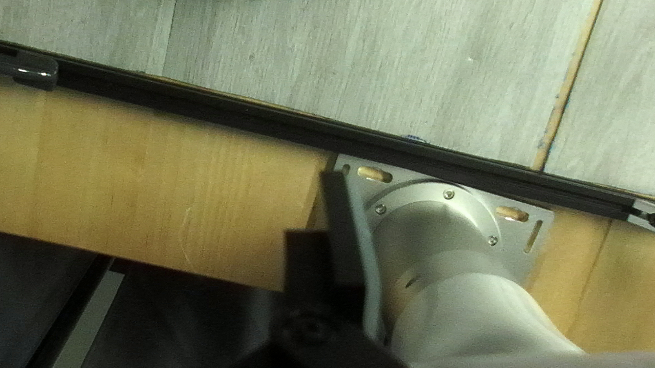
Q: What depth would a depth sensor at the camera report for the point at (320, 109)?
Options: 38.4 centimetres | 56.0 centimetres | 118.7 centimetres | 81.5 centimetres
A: 56.0 centimetres
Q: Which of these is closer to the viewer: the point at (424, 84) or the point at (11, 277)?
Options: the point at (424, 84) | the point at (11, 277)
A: the point at (424, 84)
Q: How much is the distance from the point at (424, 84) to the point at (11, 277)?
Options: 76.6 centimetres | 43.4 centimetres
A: 43.4 centimetres
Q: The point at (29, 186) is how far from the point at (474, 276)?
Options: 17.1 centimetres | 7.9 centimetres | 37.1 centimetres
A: 37.1 centimetres
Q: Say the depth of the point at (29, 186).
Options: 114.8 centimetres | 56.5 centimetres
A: 56.5 centimetres
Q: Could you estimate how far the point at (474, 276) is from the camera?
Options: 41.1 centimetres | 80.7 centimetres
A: 41.1 centimetres
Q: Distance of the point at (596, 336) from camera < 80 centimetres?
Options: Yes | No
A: Yes
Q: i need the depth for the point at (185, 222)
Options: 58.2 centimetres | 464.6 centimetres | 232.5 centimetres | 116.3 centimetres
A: 58.2 centimetres
